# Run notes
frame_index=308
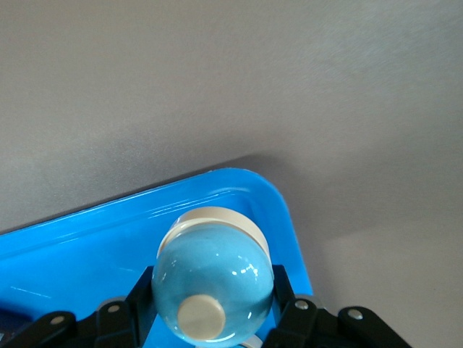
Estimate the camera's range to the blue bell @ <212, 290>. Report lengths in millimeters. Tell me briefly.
Roughly 117 mm.
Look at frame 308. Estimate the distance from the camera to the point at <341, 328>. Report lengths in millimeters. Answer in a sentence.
It's roughly 102 mm from the lens.
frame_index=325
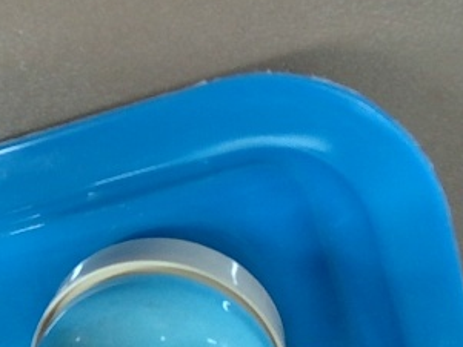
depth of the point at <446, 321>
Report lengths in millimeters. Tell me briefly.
Depth: 126 mm.
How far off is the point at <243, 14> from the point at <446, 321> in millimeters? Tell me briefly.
roughly 83 mm
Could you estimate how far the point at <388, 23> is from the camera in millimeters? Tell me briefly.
Roughly 142 mm from the viewpoint.
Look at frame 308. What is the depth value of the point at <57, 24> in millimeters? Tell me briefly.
196 mm from the camera.
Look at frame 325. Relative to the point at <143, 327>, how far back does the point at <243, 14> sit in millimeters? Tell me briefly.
By about 23 mm.
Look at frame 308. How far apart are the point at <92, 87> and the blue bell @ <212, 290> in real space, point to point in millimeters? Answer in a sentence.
That's roughly 171 mm.
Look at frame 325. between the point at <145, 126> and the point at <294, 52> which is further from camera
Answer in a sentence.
The point at <294, 52> is farther.
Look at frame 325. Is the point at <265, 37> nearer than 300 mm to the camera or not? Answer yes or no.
Yes
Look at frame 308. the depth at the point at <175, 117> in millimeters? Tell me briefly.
Approximately 203 mm.
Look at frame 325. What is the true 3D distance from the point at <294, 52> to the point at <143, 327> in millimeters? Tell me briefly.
Approximately 73 mm.
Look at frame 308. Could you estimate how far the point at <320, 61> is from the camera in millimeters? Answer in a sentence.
It's about 185 mm away.
